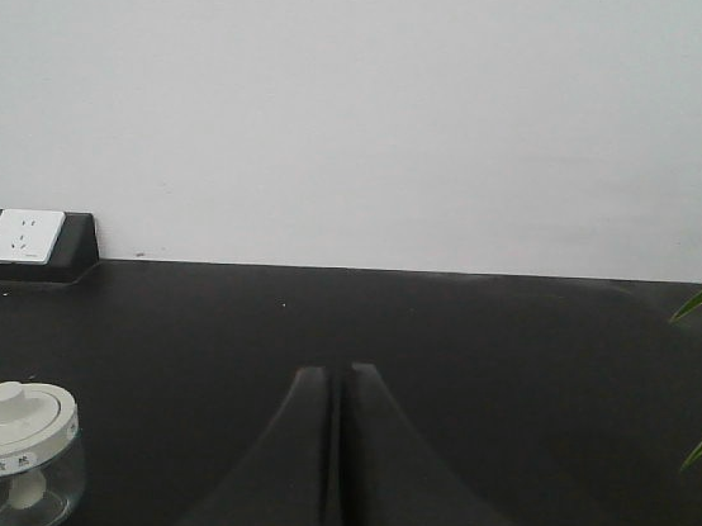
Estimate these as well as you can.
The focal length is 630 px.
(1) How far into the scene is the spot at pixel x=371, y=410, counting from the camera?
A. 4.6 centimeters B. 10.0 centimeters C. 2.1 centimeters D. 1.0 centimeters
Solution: B.
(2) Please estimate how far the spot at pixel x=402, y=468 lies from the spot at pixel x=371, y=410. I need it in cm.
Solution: 1.8 centimeters.
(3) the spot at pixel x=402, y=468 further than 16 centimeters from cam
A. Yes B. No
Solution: B.
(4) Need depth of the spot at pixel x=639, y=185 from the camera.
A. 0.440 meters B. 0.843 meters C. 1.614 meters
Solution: B.
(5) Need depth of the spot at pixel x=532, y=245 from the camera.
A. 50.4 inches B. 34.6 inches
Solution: B.
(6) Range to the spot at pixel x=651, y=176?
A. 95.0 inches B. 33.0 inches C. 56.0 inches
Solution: B.
